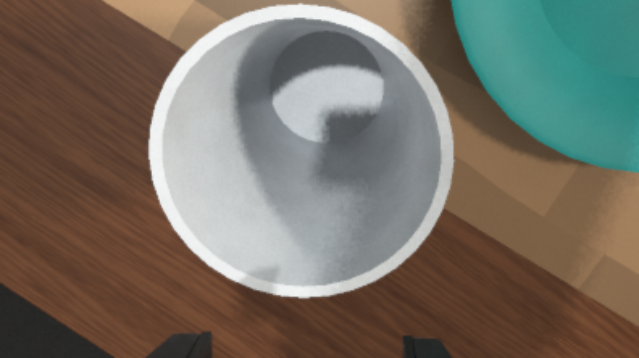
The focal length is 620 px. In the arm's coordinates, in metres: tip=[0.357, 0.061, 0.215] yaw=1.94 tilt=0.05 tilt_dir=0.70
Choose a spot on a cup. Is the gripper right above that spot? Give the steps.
Cup: at (300, 150)
Where the gripper would land: (340, 133)
Error right in the image ≈ -0.014 m
Error up in the image ≈ -0.004 m
Image right, in the arm's axes = (cos(yaw), sin(yaw)) = (cos(1.94), sin(1.94)) = (-0.361, 0.933)
Image up, in the arm's axes = (-sin(yaw), cos(yaw)) = (-0.933, -0.361)
Move = error right × image right + error up × image up = -0.014 × (-0.361, 0.933) + (-0.004) × (-0.933, -0.361) = (0.009, -0.012) m
Target = tip + move = (0.357, 0.061) + (0.009, -0.012) = (0.366, 0.049) m
Length of the move = √(0.009² + (-0.012)²) = 0.015 m
Lined up (within 0.02 m)? 0.015 < 0.02, so yes
